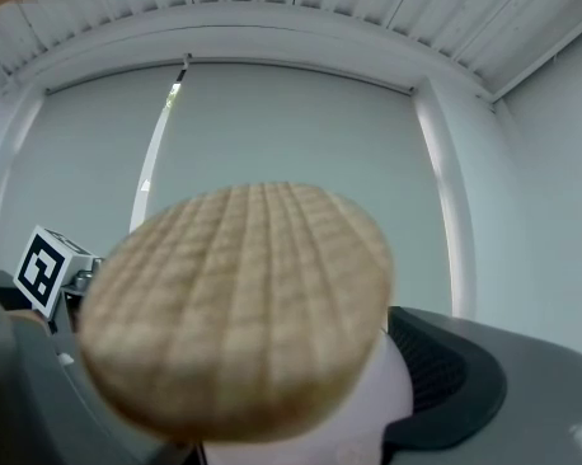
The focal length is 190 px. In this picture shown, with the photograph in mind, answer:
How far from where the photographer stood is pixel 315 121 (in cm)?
100.4

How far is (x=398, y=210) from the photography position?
0.97 metres

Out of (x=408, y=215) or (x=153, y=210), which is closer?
(x=153, y=210)

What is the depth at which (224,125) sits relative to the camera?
0.95 m

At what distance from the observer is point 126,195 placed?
0.85 meters

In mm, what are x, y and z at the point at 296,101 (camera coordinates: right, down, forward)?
(28, -801, 1014)

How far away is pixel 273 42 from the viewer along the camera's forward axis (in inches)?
36.75

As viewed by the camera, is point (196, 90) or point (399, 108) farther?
point (399, 108)

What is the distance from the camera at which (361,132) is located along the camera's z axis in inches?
40.33

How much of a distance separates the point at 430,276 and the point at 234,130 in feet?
4.49

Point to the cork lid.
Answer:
(235,322)

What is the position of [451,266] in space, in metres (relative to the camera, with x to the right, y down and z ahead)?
(0.949, 0.219, 0.926)

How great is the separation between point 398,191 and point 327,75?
0.95 meters

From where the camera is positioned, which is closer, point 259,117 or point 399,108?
point 259,117

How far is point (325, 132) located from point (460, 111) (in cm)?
111.4

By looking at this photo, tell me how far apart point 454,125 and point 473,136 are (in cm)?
21.3

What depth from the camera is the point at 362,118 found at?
1043mm

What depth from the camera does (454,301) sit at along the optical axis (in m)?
0.89
